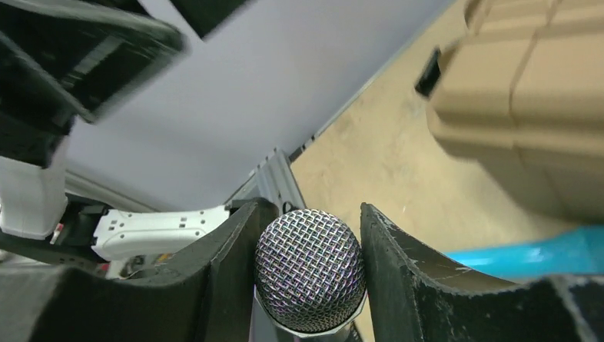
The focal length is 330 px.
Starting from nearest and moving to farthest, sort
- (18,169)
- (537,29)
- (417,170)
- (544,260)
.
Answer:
(537,29), (544,260), (18,169), (417,170)

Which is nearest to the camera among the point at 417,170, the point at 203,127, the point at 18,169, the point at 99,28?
the point at 99,28

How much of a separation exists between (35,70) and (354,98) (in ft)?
1.94

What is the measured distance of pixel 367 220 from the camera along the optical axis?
123 millimetres

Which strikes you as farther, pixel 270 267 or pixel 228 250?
pixel 270 267

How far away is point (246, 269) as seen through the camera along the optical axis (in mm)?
110

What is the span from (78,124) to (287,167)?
41.1 cm

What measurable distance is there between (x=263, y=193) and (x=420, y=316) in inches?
27.04

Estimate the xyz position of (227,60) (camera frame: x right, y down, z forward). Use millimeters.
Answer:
(-140, -210, 637)

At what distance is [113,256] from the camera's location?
0.49 meters

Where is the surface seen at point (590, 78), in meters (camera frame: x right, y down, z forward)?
(0.151, -0.048, 0.167)

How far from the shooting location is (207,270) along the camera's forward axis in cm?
7.6

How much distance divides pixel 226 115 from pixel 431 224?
466mm

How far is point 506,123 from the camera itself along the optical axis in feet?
0.68

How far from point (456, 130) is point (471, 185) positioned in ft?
0.68

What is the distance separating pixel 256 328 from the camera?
0.55 m

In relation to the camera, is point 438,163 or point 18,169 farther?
point 438,163

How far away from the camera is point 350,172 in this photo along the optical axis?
1.927 feet

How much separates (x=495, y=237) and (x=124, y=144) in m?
0.67

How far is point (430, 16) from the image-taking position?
67.9cm

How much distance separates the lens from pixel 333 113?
767 mm

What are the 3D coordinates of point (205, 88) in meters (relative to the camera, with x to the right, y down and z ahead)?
(-0.188, -0.161, 0.658)

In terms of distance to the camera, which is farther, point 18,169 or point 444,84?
point 18,169
